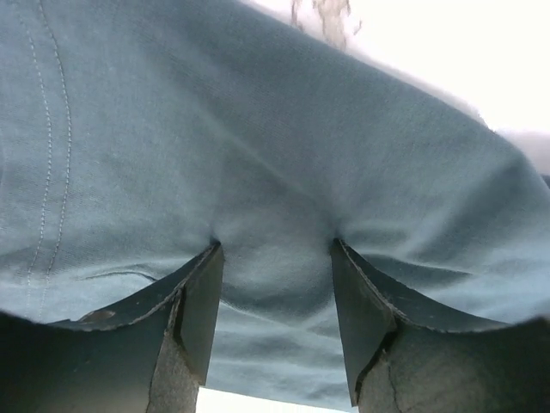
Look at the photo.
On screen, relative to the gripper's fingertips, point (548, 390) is lower.
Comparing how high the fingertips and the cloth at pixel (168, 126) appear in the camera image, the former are lower.
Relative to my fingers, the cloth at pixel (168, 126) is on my left.
